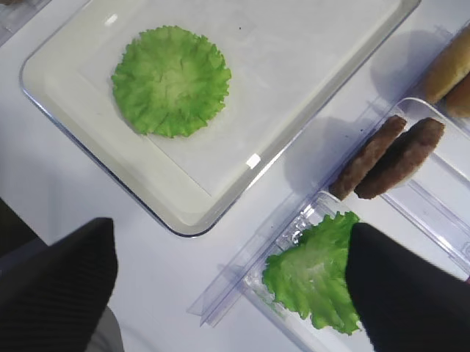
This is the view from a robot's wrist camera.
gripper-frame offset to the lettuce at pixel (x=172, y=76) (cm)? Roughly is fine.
left 6, then up 2, then forward 27

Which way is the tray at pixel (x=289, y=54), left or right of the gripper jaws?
right

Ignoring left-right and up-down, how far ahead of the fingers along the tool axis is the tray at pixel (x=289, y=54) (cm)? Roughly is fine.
30

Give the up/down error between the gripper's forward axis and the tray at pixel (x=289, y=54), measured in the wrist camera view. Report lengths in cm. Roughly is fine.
up 4

